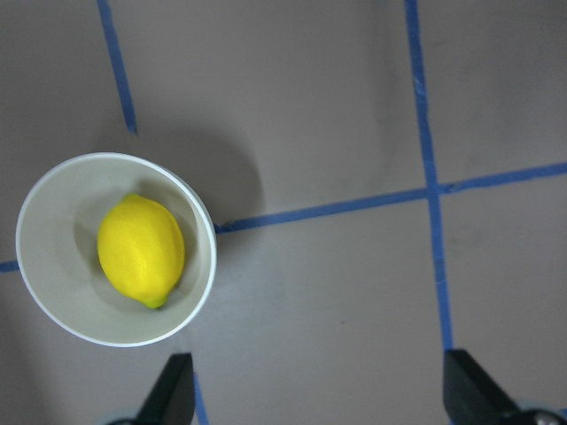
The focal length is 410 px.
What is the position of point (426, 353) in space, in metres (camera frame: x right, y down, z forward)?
(0.133, 0.134, 0.389)

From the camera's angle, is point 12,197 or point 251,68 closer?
point 251,68

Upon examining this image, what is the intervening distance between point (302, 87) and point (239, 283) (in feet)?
0.603

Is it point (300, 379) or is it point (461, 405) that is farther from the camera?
point (300, 379)

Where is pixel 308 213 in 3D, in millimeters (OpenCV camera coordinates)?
(21, 1, 365)

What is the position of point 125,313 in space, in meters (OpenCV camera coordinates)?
(-0.135, 0.086, 0.349)

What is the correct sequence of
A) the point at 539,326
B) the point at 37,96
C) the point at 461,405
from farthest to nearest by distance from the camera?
the point at 539,326
the point at 37,96
the point at 461,405

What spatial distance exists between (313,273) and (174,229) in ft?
0.424

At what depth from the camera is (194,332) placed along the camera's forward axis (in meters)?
0.395

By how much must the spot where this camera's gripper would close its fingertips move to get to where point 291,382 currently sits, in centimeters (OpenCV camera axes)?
(-0.5, 10.9, 24.1)

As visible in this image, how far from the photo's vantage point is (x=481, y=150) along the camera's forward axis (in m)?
0.346

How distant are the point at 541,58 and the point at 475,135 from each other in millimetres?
77

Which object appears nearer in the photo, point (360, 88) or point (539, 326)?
point (360, 88)

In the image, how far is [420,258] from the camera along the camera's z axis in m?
0.369

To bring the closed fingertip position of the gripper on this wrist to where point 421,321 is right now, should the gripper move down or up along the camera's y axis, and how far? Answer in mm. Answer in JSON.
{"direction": "down", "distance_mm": 44}

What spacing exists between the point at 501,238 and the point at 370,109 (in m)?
0.163

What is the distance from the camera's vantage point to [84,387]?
1.357 feet

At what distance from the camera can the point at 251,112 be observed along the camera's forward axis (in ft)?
1.140

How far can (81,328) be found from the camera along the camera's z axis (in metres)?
0.323

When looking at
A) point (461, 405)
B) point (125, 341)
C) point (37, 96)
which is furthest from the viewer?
point (37, 96)

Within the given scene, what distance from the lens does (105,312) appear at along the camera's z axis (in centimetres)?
34.3

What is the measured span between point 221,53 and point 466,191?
23.7 cm

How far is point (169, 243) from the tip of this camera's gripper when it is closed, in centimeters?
20.3

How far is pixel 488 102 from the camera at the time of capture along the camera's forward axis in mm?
337

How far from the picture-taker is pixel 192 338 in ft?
1.302

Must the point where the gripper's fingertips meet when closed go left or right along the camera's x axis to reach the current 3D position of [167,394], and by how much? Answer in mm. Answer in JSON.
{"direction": "left", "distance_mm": 45}

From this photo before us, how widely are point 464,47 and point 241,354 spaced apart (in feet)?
1.097
